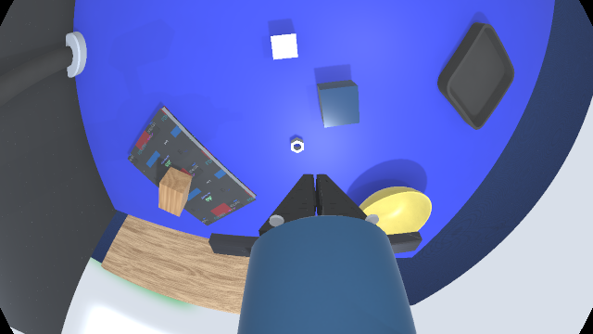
Q1. How far must the fingertips go to be at the tray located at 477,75? Measure in meters.
A1. 0.360 m

Q2. fingertips to the nut under 0.4 m?
A2. Yes

Q3. I want to know how far pixel 133,19 is from the camera. Measure in meters.
A3. 0.177 m

Q4. distance from fingertips to the block located at 174,191? Measure in meters.
A4. 0.283 m

Q5. how far sideways is the block located at 339,103 from the tool tip
Measure in meters.
A5. 0.042 m right

Q6. Which is the closer one to the gripper tips, the bowl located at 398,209 or the block located at 283,46?
A6. The block

